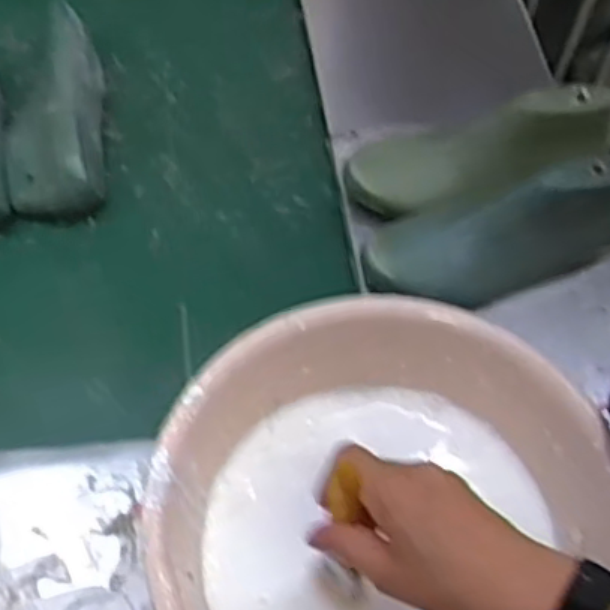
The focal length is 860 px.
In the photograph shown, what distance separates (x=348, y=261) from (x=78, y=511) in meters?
0.335

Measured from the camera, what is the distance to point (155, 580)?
0.511 m

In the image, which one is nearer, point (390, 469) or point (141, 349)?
point (390, 469)

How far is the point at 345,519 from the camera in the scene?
1.619ft

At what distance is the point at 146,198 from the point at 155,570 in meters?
0.435

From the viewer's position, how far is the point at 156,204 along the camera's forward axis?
0.847 metres

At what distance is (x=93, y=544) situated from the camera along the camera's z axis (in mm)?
636

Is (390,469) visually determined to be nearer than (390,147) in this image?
Yes

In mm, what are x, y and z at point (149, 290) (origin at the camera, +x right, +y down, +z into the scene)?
(-144, -14, 790)

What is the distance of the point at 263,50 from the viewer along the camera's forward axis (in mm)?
947

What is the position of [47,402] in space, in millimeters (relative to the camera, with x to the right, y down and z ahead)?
(-223, 84, 737)

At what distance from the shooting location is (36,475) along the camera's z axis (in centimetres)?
65.9

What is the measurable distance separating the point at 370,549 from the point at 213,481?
0.184m

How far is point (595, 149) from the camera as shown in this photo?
2.644 ft

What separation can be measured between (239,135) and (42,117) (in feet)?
0.656

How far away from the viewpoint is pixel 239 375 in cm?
59.4

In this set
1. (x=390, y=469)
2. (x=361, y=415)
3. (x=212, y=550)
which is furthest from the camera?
(x=361, y=415)

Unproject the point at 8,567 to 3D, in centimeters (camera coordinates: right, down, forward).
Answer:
(-21.9, 19.4, 62.6)

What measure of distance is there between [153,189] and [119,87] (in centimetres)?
14.0

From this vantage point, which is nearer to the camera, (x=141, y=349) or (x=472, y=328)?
(x=472, y=328)

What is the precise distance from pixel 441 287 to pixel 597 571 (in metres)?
0.319

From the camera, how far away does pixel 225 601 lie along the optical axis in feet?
1.917

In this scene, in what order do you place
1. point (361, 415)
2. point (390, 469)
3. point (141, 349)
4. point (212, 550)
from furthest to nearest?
1. point (141, 349)
2. point (361, 415)
3. point (212, 550)
4. point (390, 469)
